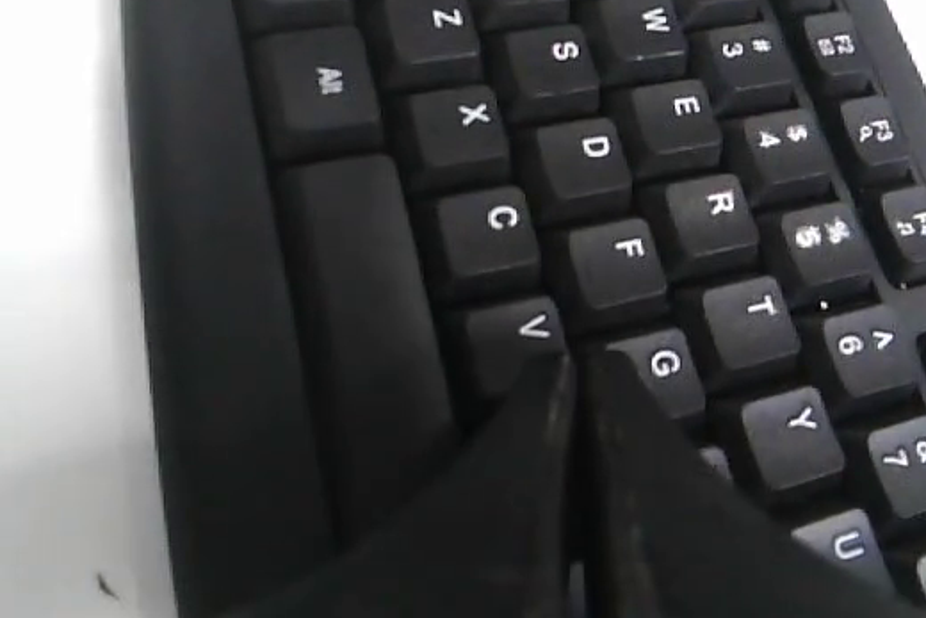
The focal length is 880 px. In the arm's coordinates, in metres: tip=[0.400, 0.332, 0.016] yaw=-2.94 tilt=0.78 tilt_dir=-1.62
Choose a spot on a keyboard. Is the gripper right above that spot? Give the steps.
Keyboard: pixel (495, 98)
Where the gripper would land: (565, 466)
Gap right in the image ~ -0.012 m
Gap up in the image ~ 0.061 m
Image right, in the arm's axes = (cos(yaw), sin(yaw)) = (cos(-2.94), sin(-2.94)) = (-0.980, -0.200)
Image up, in the arm's axes = (-sin(yaw), cos(yaw)) = (0.200, -0.980)
Move = gap right * image right + gap up * image up = -0.012 * (-0.980, -0.200) + 0.061 * (0.200, -0.980) = (0.024, -0.057) m
Goal = tip + move = (0.400, 0.332) + (0.024, -0.057) = (0.424, 0.275) m
Distance to move = sqrt(0.024**2 + (-0.057)**2) = 0.062 m
Lined up (within 0.02 m)? 0.062 >= 0.02, so no
